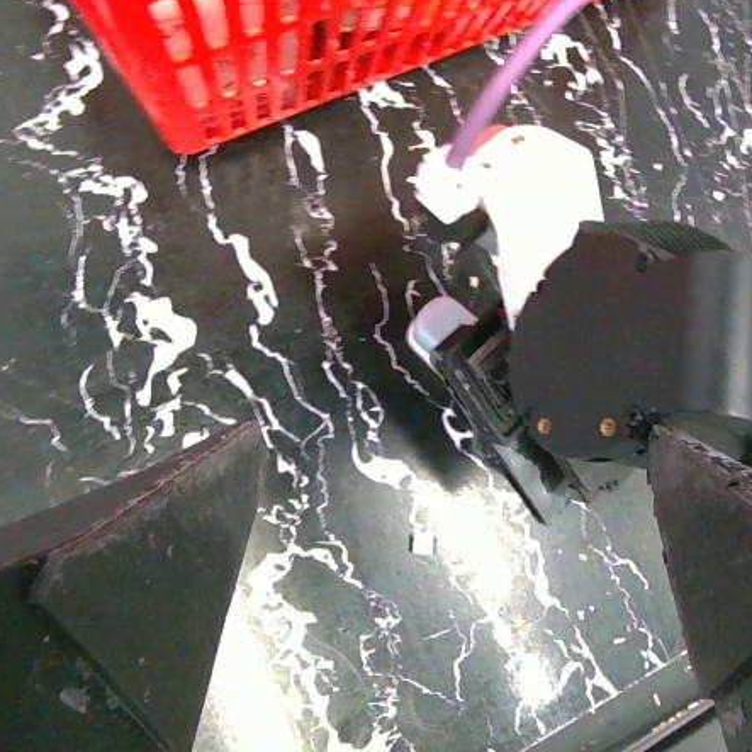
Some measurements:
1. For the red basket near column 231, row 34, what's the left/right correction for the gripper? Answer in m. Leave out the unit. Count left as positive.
0.087
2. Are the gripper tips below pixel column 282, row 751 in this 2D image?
no
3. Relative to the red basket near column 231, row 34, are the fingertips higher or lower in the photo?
lower
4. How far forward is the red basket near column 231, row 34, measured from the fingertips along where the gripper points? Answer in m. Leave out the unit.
0.175
